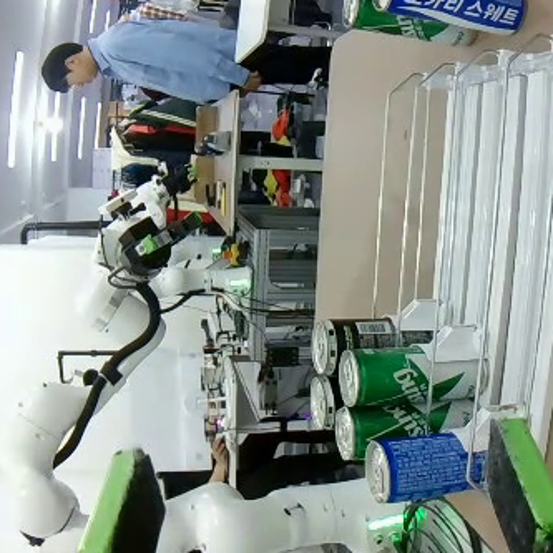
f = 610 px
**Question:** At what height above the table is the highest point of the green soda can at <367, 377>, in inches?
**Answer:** Around 5.5 inches

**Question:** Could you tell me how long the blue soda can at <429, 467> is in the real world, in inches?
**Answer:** Around 3.4 inches

